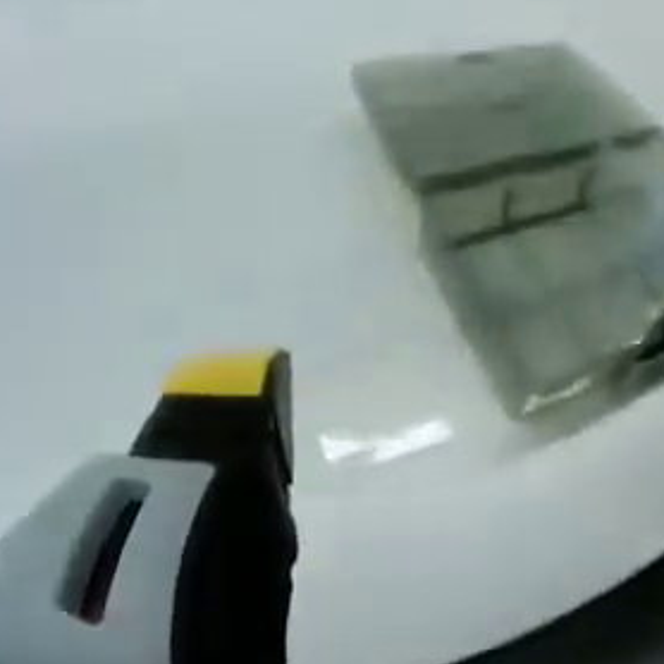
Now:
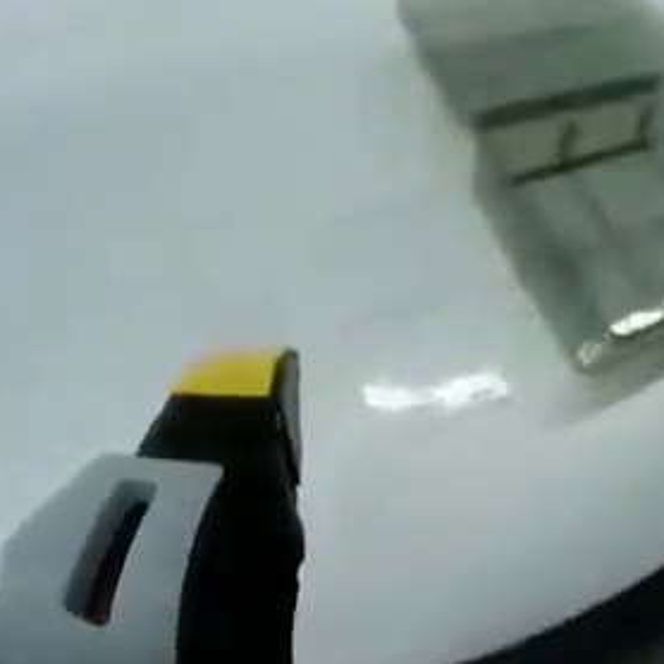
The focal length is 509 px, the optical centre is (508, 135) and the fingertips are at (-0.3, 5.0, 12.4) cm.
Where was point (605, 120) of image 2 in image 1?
[547, 184]
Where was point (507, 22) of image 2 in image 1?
[457, 91]
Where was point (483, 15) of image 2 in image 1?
[435, 84]
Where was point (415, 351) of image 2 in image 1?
[366, 396]
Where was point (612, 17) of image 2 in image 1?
[558, 87]
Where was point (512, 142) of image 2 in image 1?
[455, 206]
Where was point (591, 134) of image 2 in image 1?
[532, 198]
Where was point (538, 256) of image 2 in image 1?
[477, 314]
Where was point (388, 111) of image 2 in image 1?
[341, 174]
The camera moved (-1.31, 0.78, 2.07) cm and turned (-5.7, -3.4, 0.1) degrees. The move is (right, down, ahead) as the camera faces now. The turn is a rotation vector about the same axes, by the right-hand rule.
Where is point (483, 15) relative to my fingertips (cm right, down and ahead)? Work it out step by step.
In image 1: (435, 84)
Lens distortion: small
Without the rotation = (435, 84) rotated by (5.7, 3.4, -0.1) degrees = (465, 33)
Disparity in x = 465 − 483 = -18 px
Pixels from centre = 465 − 508 = -43 px
Depth = (focal length × move right − pixels from centre × move ahead) ÷ disparity = (509 × (-1.31) − (-43) × 2.07) ÷ (-18) = (-666.79 − (-89.01)) ÷ (-18) = -577.78 ÷ (-18) = 32.1 cm
Right of the camera = (x − centre x) × depth ÷ focal length = (483 − 508) × 32.1 ÷ 509 = -1.6 cm
Down from the camera = (y − centre y) × depth ÷ focal length = (15 − 135) × 32.1 ÷ 509 = -7.6 cm
From the fingertips = (right, down, depth) − fingertips = (-1.6, -7.6, 32.1) − (-0.3, 5.0, 12.4) = (-1.3, -12.6, 19.7) cm
Between the fingers? no
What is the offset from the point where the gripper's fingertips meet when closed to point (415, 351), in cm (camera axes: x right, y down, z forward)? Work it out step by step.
In image 1: (366, 396)
Lens distortion: too large to triangulate
Depth ≈ 18.7 cm
Right of the camera ≈ -3.7 cm
Down from the camera ≈ 8.6 cm
From the fingertips = (right, down, depth) − fingertips = (-3.7, 8.6, 18.7) − (-0.3, 5.0, 12.4) = (-3.4, 3.6, 6.3) cm
Between the fingers? no
